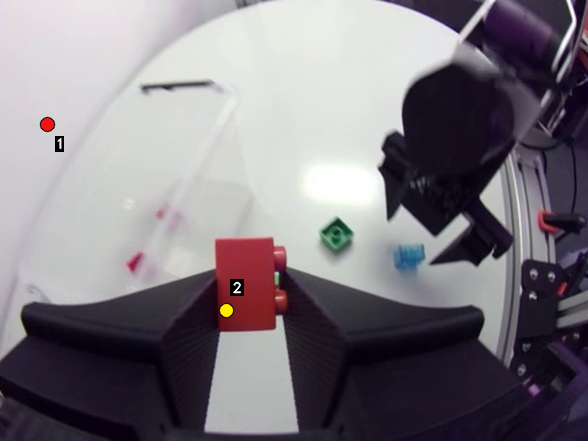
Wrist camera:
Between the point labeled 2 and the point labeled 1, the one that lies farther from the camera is the point labeled 1.
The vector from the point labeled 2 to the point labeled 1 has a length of 65 centimeters.
